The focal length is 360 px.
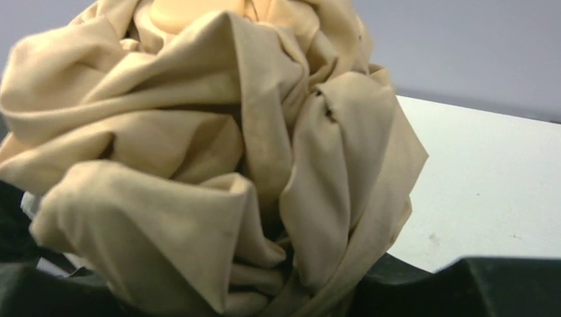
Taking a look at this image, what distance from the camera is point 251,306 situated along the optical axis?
2.58 inches

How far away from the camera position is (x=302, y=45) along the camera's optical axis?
2.93 inches

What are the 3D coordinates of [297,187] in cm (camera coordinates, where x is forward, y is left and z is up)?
(6.5, -0.3, -0.5)

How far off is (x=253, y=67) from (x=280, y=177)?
0.065 feet

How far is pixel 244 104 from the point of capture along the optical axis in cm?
6.2

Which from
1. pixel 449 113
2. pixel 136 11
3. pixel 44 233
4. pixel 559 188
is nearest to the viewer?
pixel 44 233

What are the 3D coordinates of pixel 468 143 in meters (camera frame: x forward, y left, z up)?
(0.636, -0.320, 0.026)

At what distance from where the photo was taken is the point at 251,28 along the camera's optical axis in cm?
6.3

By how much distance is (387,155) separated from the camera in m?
0.08

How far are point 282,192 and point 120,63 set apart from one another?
3.9 cm

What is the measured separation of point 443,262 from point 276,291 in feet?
1.74

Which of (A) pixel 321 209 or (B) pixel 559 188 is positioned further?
(B) pixel 559 188

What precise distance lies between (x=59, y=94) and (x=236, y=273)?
4.8 cm

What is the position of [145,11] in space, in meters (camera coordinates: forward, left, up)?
(0.080, 0.030, 0.033)

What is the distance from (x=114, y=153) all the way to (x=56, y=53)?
2.6cm

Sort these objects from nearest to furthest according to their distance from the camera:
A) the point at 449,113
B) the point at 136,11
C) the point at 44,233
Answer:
the point at 44,233 → the point at 136,11 → the point at 449,113

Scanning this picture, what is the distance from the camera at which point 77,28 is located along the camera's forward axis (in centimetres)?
7.3

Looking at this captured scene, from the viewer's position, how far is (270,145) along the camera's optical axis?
2.50 inches

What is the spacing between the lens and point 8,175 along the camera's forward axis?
64 millimetres

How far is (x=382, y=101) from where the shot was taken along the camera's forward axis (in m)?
0.08

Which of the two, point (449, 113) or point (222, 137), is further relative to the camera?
point (449, 113)

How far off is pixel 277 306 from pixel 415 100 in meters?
0.76
